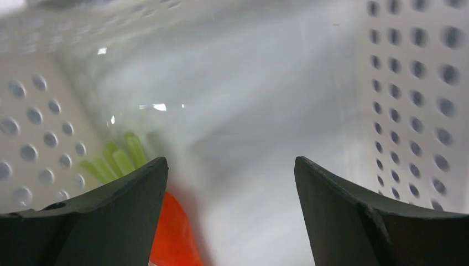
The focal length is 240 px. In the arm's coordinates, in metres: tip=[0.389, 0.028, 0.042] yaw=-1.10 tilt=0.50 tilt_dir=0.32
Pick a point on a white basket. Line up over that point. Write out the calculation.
White basket: pixel (246, 84)
Spot straight below the gripper: (227, 138)
Gap right in the picture ≈ 0.014 m
Gap up in the picture ≈ 0.040 m
Picture right, in the arm's axes = (cos(yaw), sin(yaw)) = (cos(-1.10), sin(-1.10)) = (0.454, -0.891)
Picture up, in the arm's axes = (-sin(yaw), cos(yaw)) = (0.891, 0.454)
Move = gap right · picture right + gap up · picture up = 0.014 · (0.454, -0.891) + 0.040 · (0.891, 0.454) = (0.042, 0.006) m
Goal = tip + move = (0.389, 0.028) + (0.042, 0.006) = (0.431, 0.034) m
Distance to move = √(0.042² + 0.006²) = 0.042 m
Lined up before moving (within 0.02 m)? 0.042 ≥ 0.02, so no
